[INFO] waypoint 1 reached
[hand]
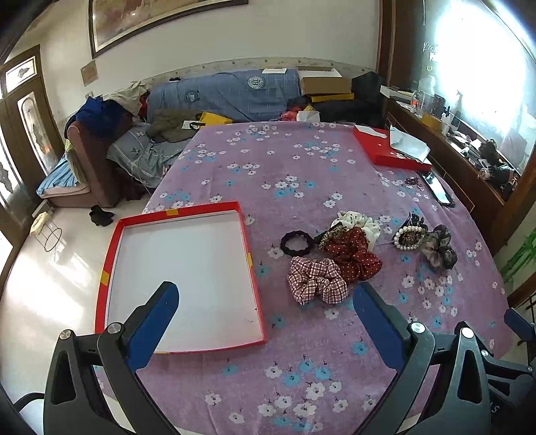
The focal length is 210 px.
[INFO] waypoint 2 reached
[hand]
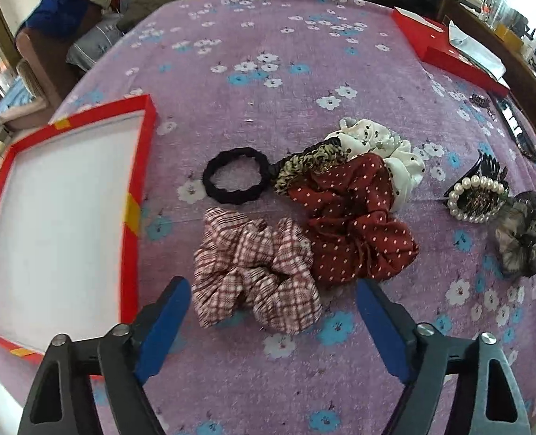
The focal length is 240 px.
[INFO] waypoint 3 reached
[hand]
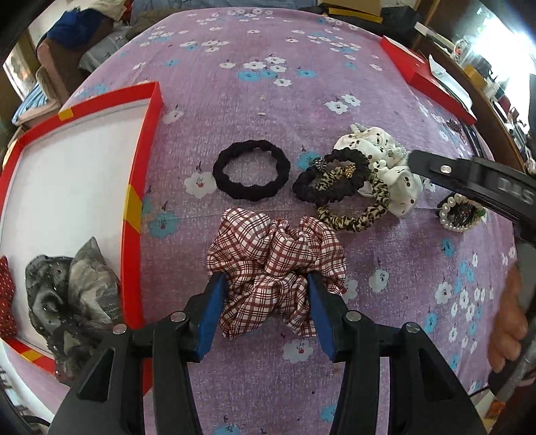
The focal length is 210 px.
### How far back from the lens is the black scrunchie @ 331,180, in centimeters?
14.7 centimetres

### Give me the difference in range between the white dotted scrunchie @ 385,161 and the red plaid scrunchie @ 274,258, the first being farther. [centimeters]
4.0 centimetres

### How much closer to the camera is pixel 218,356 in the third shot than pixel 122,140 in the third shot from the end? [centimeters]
123.6 centimetres

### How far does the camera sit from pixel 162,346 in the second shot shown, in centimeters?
7.6 centimetres

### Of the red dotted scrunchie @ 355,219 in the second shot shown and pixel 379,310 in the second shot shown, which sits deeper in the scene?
the red dotted scrunchie @ 355,219 in the second shot shown

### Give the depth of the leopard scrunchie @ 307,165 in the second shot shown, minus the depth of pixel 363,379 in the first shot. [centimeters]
-4.3 centimetres

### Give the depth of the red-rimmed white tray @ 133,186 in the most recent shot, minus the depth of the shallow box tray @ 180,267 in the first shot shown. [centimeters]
-20.4 centimetres

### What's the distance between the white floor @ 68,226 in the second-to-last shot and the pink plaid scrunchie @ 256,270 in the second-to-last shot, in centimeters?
19.2 centimetres

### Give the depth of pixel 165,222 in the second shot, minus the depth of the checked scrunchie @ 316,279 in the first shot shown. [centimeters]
-9.2 centimetres

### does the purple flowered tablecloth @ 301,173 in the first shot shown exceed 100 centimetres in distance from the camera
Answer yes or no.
no

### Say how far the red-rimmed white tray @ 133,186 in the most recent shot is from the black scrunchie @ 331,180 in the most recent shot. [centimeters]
14.2 centimetres

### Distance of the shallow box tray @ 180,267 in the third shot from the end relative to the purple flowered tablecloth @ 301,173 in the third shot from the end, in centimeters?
35.8 centimetres

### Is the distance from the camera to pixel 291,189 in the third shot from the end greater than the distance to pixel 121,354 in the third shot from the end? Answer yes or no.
yes

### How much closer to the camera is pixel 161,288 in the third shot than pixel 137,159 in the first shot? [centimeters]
121.6 centimetres

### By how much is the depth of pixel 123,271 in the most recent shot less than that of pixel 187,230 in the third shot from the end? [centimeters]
27.9 centimetres

